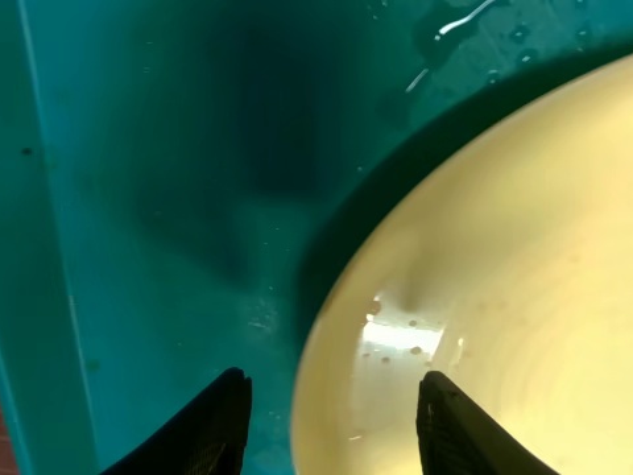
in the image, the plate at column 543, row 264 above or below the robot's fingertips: Above.
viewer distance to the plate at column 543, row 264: 11 cm.
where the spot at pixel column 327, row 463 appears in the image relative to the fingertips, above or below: Below.
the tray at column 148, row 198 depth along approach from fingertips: 3 cm.
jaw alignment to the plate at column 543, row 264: Right by 5 cm / up by 2 cm.
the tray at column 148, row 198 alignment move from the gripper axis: Left by 5 cm / up by 3 cm.
